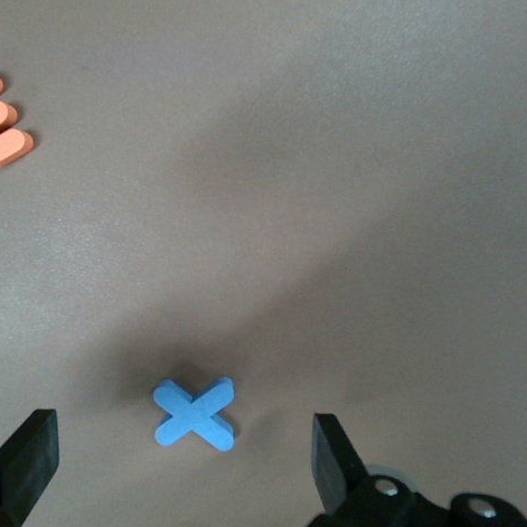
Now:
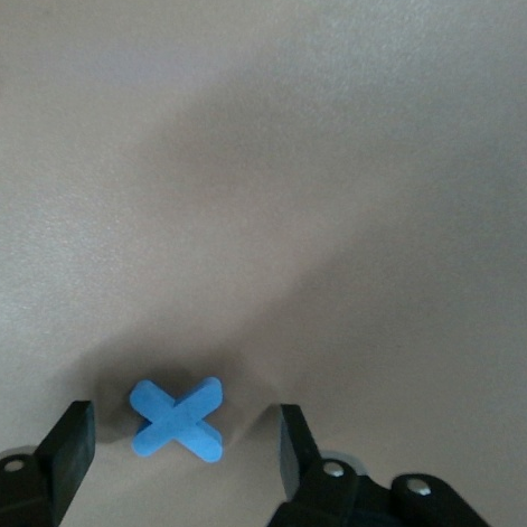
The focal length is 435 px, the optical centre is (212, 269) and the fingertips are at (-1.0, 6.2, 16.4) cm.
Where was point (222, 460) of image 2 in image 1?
[233, 449]
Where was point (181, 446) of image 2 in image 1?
[198, 437]
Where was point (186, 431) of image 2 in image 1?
[202, 423]
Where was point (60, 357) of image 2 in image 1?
[93, 360]
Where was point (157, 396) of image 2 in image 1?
[177, 394]
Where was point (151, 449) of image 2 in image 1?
[171, 439]
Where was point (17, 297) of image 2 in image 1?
[56, 307]
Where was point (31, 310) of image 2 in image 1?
[69, 319]
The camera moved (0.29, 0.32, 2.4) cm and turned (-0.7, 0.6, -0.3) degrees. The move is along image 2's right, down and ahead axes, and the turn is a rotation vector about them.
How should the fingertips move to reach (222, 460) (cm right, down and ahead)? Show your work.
Match in image 1: (233, 449)
Lens distortion: small
Corrected for the turn = (233, 449) rotated by (0.7, -0.6, 0.3) degrees = (227, 443)
Shift in y = 443 - 460 = -17 px
Pixels from centre = 443 - 269 = 174 px
Depth = (focal length × move down - pixels from centre × move ahead) / shift = (435 × 0.32 - 174 × 2.4) / (-17) = (139.2 - 417.6) / (-17) = -278.4 / (-17) = 16.4 cm
Right of the camera = (x - centre x) × depth / focal length = (222 - 212) × 16.4 / 435 = 0.4 cm
Down from the camera = (y - centre y) × depth / focal length = (460 - 269) × 16.4 / 435 = 7.2 cm
Offset = (right, down, depth) - fingertips = (0.4, 7.2, 16.4) - (-1.0, 6.2, 16.4) = (1.4, 1.0, 0.0) cm
Between the fingers? maybe
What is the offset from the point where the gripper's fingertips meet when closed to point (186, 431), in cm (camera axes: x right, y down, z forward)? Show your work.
Match in image 1: (202, 423)
Lens distortion: small
Corrected for the turn = (202, 423) rotated by (0.7, -0.6, 0.3) degrees = (197, 417)
Shift in y = 417 - 431 = -14 px
Pixels from centre = 417 - 269 = 148 px
Depth = (focal length × move down - pixels from centre × move ahead) / shift = (435 × 0.32 - 148 × 2.4) / (-14) = (139.2 - 355.2) / (-14) = -216 / (-14) = 15.4 cm
Right of the camera = (x - centre x) × depth / focal length = (186 - 212) × 15.4 / 435 = -0.9 cm
Down from the camera = (y - centre y) × depth / focal length = (431 - 269) × 15.4 / 435 = 5.7 cm
Offset = (right, down, depth) - fingertips = (-0.9, 5.7, 15.4) - (-1.0, 6.2, 16.4) = (0.1, -0.5, -1.0) cm
Between the fingers? yes
